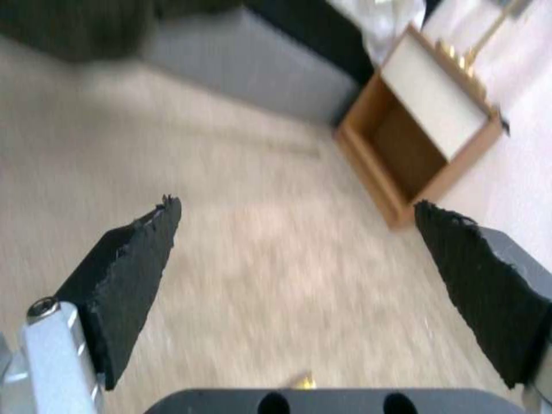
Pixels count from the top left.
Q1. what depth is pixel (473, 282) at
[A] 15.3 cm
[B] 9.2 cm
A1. [B]

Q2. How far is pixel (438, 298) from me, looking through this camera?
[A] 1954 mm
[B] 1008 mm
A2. [B]

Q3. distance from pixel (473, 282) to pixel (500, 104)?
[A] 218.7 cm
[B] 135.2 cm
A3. [B]

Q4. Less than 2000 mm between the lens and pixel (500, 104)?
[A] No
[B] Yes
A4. [B]

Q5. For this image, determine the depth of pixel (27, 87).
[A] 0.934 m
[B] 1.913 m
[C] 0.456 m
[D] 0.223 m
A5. [C]

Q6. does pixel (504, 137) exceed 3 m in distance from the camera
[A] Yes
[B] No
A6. [B]

